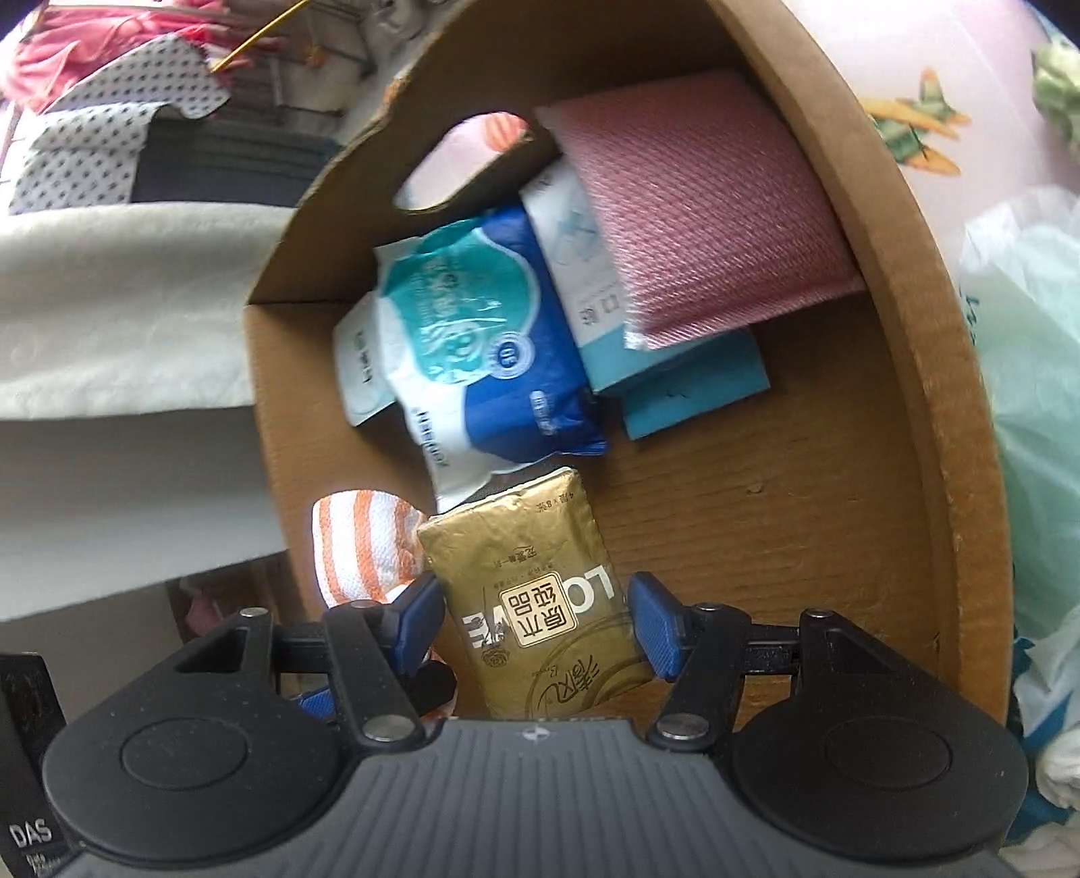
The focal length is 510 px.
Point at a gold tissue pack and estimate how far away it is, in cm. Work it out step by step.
Location: (534, 588)
Endpoints: (459, 632), (613, 574)
Size in pixels = sqrt((613 - 459)^2 + (632 - 574)^2) = 165 px
Real size: about 4.3 cm
Depth = focal length * real size / size in pixels = 510 * 4.3 / 165 = 13.3 cm
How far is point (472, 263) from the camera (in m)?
0.206
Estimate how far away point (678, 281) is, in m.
0.132
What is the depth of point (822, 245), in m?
0.121
